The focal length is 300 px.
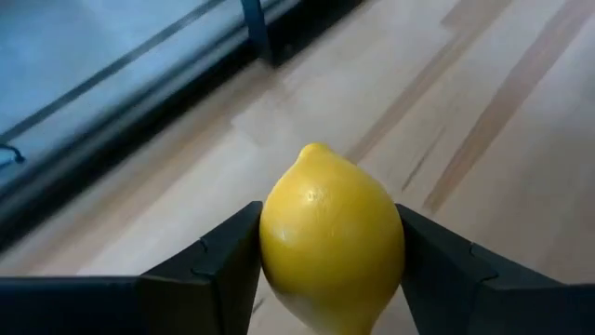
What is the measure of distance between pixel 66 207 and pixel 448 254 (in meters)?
0.184

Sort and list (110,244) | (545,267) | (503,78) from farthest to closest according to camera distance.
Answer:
1. (503,78)
2. (110,244)
3. (545,267)

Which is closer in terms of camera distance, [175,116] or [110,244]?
[110,244]

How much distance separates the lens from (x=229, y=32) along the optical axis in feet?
0.610

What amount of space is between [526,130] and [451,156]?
0.044 metres

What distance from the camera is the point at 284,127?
172mm

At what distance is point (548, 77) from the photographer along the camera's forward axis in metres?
0.171

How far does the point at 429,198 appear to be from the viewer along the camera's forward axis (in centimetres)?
14.4

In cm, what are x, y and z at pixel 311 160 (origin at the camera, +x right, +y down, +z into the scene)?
(0.4, -0.3, 9.5)

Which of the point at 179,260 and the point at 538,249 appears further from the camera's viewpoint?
the point at 538,249

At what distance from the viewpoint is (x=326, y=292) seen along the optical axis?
0.077 meters

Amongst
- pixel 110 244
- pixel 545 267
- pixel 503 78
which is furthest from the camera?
pixel 503 78

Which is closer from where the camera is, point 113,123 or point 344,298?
point 344,298

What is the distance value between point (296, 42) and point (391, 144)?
0.098m

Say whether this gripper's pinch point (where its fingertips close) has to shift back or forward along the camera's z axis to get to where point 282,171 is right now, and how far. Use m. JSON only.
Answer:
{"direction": "forward", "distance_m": 0.049}

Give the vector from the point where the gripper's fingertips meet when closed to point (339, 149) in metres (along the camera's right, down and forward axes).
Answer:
(0.011, -0.030, 0.053)

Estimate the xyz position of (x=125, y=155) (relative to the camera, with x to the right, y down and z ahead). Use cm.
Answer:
(-10.0, -0.8, 17.0)

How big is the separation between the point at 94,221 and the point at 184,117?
0.074 meters

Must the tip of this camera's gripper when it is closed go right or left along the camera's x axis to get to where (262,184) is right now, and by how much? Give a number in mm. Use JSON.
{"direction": "left", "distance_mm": 29}

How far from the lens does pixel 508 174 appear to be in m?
0.147

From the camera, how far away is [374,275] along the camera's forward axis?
0.257ft

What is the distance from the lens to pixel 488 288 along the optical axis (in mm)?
57

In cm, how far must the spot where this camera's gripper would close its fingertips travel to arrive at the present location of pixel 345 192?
2.9

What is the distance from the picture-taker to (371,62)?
0.188 meters

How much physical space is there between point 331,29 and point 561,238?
174 millimetres

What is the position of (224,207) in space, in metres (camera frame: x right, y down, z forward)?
(-0.038, 0.019, 0.152)

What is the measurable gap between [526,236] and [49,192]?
0.232 meters
